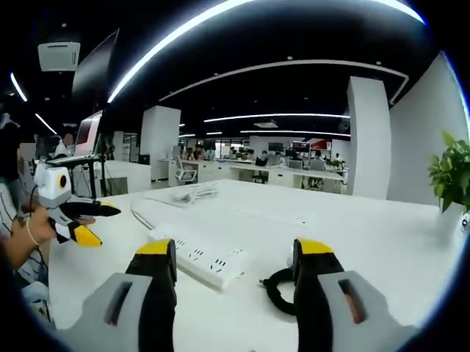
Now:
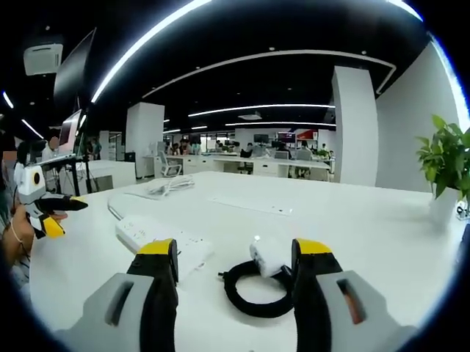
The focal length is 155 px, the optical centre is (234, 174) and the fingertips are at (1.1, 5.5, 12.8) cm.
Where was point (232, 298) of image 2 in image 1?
[277, 301]
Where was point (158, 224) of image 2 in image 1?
[192, 234]
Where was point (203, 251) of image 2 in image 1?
[243, 261]
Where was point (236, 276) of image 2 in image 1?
[276, 282]
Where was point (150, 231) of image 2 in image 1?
[189, 241]
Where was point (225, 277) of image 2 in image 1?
[267, 284]
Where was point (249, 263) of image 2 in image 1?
[285, 270]
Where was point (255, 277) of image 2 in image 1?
[291, 282]
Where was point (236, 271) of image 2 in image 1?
[275, 278]
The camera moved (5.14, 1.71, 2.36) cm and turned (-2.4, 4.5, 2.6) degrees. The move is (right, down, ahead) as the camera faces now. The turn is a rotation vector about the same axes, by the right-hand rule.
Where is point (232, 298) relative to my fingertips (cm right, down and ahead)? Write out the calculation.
In image 1: (277, 301)
Lens distortion: too large to triangulate
Estimated depth ≈ 13.0 cm
Right of the camera ≈ -0.2 cm
Down from the camera ≈ 13.8 cm
Offset = (right, down, depth) - fingertips = (-0.2, 13.8, 13.0) - (1.1, 5.5, 12.8) = (-1.3, 8.3, 0.2) cm
Is that point where the fingertips would close? no
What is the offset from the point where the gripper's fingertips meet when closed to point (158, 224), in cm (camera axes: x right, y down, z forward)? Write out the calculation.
In image 1: (192, 234)
Lens distortion: too large to triangulate
Estimated depth ≈ 27.6 cm
Right of the camera ≈ -15.3 cm
Down from the camera ≈ 10.2 cm
Offset = (right, down, depth) - fingertips = (-15.3, 10.2, 27.6) - (1.1, 5.5, 12.8) = (-16.4, 4.7, 14.8) cm
Is that point where the fingertips would close? no
